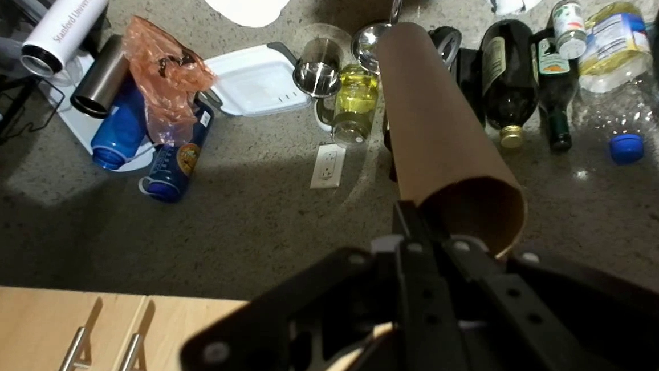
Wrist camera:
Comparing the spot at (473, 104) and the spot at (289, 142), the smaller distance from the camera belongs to the spot at (473, 104).
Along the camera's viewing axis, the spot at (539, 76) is seven hundred twenty-six millimetres out.
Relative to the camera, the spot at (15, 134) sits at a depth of one thousand six millimetres.
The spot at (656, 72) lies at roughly six hundred seventy millimetres from the camera.
